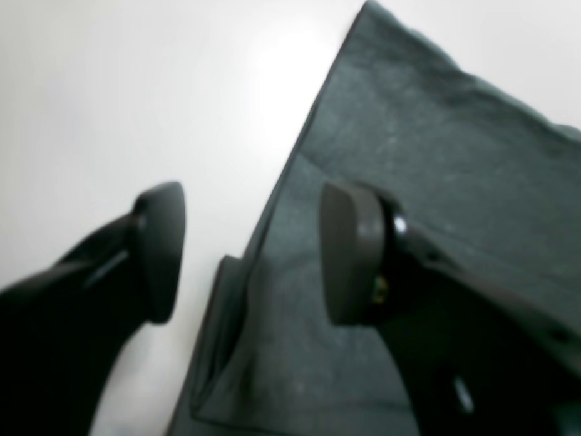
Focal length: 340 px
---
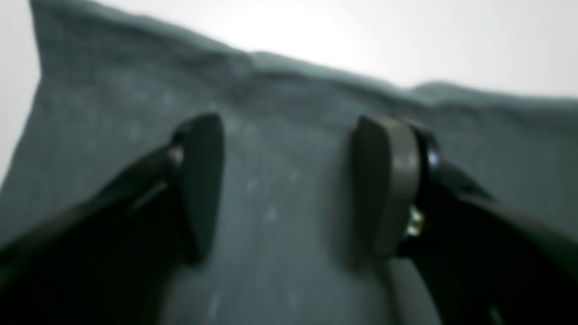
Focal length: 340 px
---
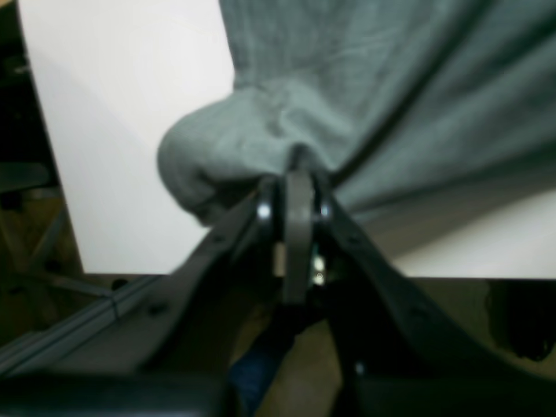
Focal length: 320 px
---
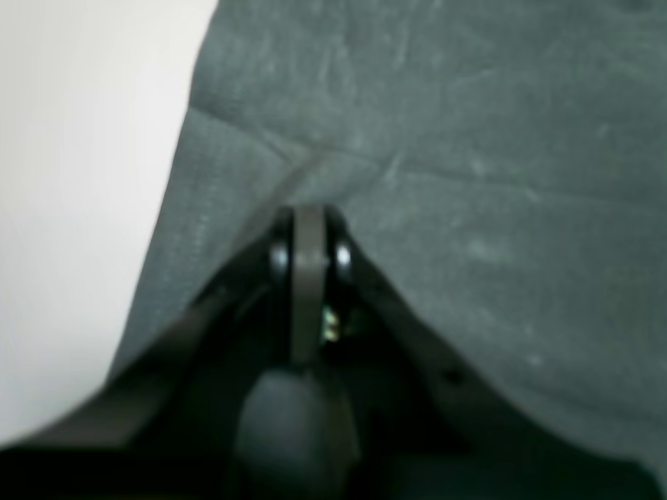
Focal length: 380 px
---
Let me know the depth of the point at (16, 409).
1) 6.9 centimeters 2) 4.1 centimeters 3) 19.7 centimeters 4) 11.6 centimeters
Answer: 4
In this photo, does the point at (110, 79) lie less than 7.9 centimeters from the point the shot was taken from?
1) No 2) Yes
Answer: 1
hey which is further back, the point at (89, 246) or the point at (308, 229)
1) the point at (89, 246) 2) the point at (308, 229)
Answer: 1
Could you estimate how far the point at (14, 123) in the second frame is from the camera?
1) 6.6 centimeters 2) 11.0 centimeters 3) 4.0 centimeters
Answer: 2
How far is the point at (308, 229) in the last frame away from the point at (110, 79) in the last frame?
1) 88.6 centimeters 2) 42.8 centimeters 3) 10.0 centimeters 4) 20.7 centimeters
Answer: 3
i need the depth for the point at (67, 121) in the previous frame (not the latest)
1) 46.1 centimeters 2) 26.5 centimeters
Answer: 2
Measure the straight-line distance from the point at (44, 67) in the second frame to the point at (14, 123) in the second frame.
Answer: 2.1 centimeters
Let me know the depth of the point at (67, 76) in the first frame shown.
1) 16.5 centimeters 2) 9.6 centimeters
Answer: 1
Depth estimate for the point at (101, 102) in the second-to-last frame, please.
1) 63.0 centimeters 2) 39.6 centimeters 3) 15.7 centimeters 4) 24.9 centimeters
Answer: 4
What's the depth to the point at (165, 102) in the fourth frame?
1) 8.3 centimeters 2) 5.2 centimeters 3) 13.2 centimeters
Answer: 3
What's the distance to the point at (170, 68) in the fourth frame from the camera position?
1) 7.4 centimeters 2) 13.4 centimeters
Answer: 2
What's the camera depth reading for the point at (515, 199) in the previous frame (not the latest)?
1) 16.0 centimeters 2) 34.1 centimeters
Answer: 1
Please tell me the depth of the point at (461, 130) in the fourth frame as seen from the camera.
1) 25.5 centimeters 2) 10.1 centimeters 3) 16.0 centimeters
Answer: 3
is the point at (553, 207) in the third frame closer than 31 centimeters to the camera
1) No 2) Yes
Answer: 2
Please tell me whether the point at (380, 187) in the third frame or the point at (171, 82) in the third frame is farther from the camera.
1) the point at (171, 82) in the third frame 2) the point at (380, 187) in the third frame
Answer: 1
